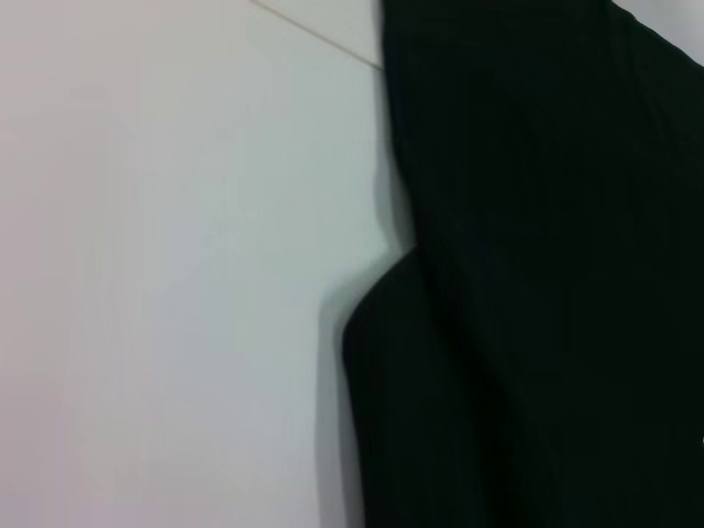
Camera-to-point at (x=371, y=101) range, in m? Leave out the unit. 0.316
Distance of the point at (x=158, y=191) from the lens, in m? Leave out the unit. 0.220
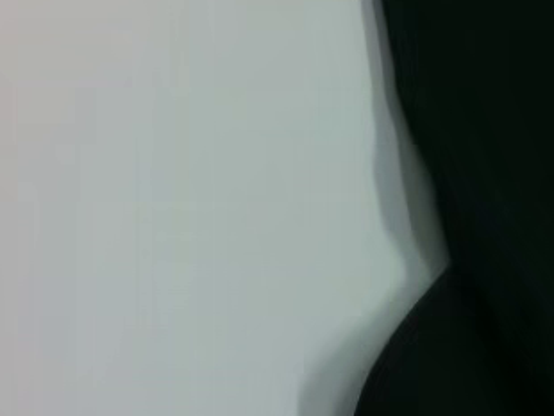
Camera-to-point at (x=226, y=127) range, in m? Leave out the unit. 0.266
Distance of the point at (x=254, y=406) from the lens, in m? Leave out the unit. 0.217
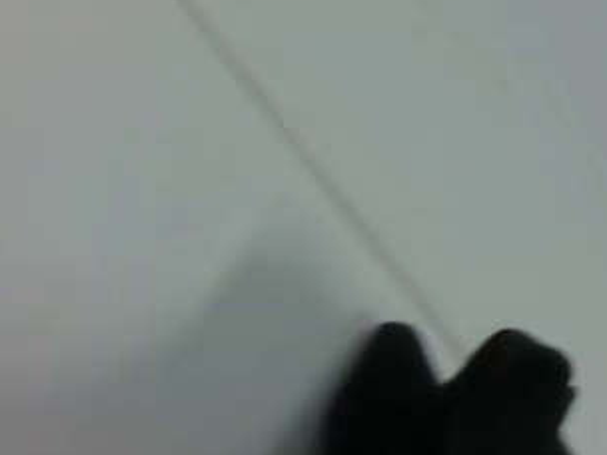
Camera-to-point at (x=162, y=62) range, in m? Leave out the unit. 0.313
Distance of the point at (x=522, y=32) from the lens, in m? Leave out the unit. 0.553
